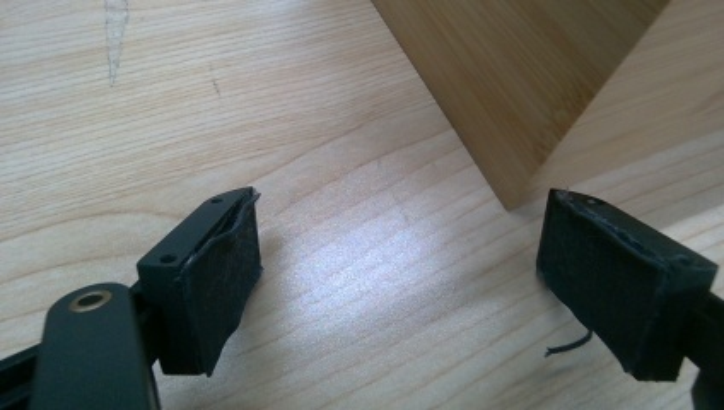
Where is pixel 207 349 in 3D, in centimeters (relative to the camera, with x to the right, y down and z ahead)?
(-2.8, 2.6, 6.8)

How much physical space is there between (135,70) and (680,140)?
186 mm

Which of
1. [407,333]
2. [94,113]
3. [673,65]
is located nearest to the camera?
[673,65]

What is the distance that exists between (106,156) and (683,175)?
0.599ft

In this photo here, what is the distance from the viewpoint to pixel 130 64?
13.8cm

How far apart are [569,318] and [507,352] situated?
0.063 feet

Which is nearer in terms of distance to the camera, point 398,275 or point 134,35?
point 398,275

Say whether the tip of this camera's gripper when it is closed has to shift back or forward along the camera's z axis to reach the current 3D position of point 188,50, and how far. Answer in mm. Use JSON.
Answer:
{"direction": "forward", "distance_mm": 27}

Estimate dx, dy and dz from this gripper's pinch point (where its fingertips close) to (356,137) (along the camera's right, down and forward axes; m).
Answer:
(-0.012, -0.030, 0.008)

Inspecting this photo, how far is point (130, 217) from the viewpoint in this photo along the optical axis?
0.360 feet

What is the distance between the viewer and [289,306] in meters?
0.098

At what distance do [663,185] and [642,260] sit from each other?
6.8 centimetres

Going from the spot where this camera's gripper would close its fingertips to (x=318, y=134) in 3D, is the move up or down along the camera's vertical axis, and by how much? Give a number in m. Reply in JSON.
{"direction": "up", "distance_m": 0.031}

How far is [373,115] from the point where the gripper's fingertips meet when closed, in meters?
0.040

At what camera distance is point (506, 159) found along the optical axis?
0.099 meters

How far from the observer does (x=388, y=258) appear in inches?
4.06

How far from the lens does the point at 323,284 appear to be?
10.0cm

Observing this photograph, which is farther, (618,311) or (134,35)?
(134,35)

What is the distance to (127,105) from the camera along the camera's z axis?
0.129 meters

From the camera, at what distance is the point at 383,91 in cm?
13.0

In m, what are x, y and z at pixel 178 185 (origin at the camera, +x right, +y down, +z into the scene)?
(-0.057, -0.006, 0.115)

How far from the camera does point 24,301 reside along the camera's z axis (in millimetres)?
99

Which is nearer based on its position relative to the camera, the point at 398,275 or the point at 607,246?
the point at 607,246

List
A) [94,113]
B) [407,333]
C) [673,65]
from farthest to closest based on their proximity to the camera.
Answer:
[94,113] → [407,333] → [673,65]

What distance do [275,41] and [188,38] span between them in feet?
0.113

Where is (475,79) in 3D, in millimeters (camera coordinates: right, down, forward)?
(31, -34, 100)

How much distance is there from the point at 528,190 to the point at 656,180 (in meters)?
0.047
